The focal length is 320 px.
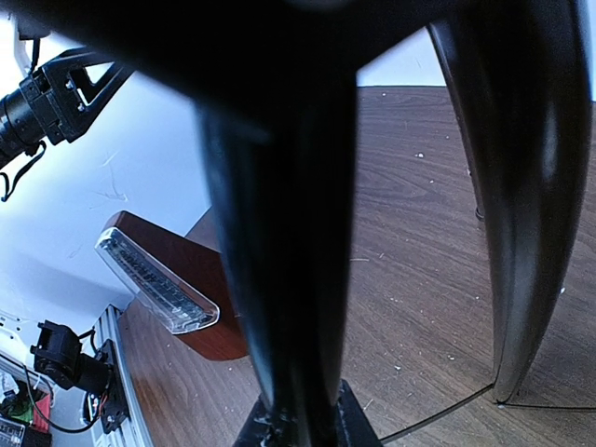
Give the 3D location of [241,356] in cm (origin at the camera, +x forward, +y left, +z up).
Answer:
(33.9, 7.0, -15.6)

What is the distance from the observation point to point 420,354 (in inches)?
9.52

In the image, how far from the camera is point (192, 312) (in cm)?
30.5

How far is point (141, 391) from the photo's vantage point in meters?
0.386

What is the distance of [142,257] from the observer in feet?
0.883

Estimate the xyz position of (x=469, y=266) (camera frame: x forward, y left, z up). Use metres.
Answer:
(0.266, -0.157, -0.043)

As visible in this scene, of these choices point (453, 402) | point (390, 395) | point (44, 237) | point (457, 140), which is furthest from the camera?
point (44, 237)

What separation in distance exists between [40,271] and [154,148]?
36.5cm

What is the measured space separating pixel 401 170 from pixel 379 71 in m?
0.288

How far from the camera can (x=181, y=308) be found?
0.304 m

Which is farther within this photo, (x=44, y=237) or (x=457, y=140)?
(x=44, y=237)

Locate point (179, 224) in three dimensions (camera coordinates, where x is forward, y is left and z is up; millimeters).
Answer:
(651, 267, -8)

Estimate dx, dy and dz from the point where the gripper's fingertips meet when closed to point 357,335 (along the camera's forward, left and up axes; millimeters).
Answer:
(195, -51, -55)

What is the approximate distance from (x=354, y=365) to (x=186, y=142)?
0.546 metres

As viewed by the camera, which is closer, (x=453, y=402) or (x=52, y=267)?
(x=453, y=402)

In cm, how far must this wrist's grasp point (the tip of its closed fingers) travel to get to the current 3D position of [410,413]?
17.9

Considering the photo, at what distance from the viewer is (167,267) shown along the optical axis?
0.922 feet

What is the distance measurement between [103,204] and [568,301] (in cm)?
72.9

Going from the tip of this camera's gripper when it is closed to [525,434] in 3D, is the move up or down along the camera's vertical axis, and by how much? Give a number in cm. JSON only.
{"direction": "down", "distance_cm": 10.0}

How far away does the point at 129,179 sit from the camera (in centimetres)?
57.4

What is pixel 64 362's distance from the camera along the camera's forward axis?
0.343 m

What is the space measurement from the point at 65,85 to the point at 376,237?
33.7 centimetres

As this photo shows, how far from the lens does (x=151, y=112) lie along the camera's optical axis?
559mm

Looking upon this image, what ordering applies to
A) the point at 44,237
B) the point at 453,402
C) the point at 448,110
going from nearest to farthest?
the point at 453,402
the point at 448,110
the point at 44,237

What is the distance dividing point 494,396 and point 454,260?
0.444ft

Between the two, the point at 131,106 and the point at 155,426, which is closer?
the point at 155,426

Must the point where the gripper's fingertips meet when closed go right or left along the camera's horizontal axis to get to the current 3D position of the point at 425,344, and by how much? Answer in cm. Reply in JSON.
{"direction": "right", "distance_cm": 10.4}
